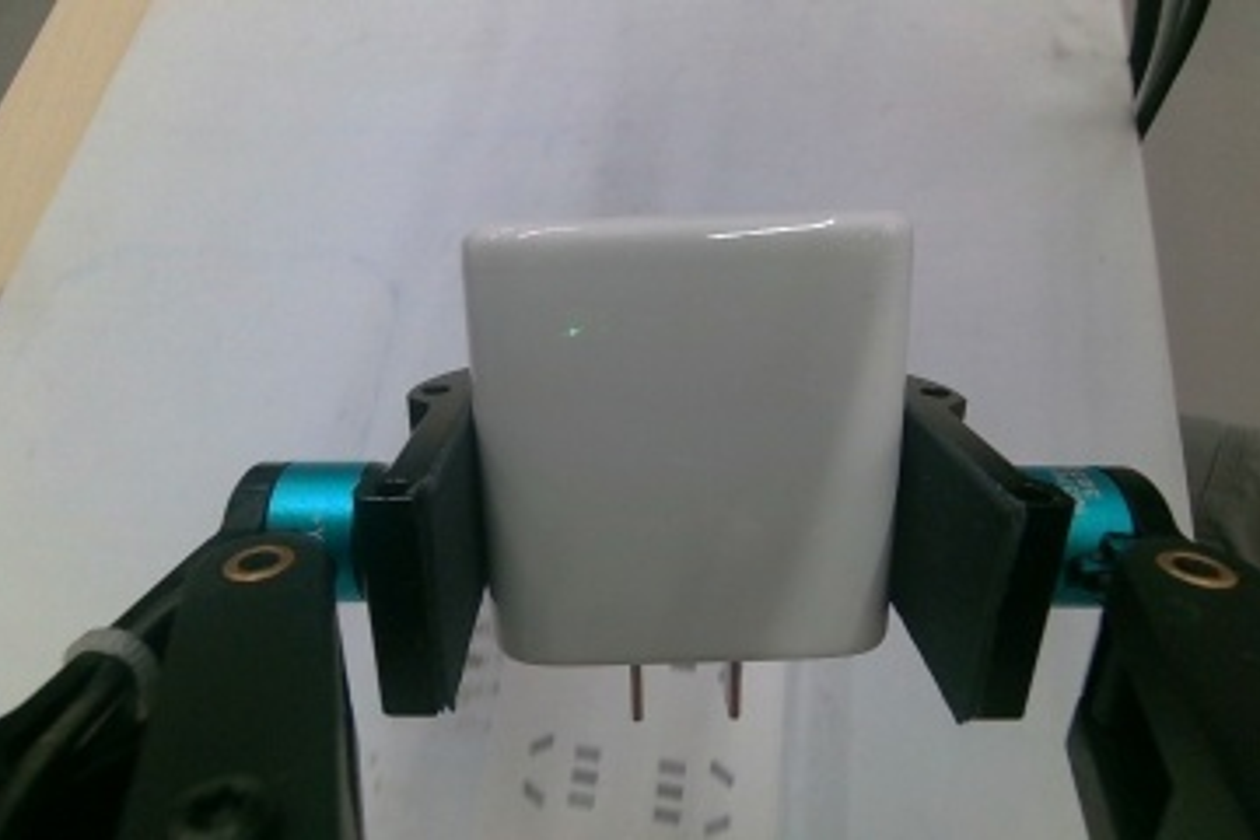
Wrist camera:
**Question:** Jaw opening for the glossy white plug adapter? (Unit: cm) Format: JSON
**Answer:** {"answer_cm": 4.8}

